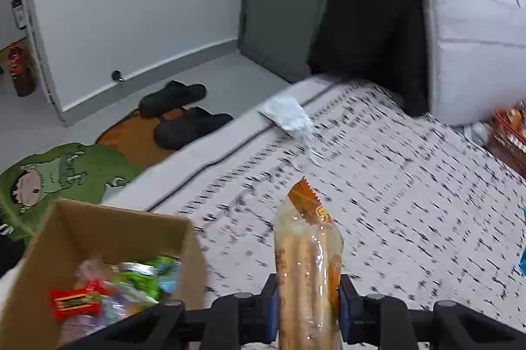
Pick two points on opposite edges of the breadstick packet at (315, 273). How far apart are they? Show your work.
Real span: about 2.5 cm
Endpoints: (277, 275), (340, 272)
Span in pixels = sqrt((340 - 277)^2 + (275 - 272)^2) = 63 px
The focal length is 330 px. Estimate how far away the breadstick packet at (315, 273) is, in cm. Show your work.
Distance from the camera = focal length * real span / span in pixels = 330 * 2.5 / 63 = 13.1 cm
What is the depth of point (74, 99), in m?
1.001
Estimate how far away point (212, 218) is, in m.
0.378
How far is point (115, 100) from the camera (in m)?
1.137
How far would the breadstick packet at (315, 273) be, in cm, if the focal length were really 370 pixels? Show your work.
Distance from the camera = focal length * real span / span in pixels = 370 * 2.5 / 63 = 14.7 cm
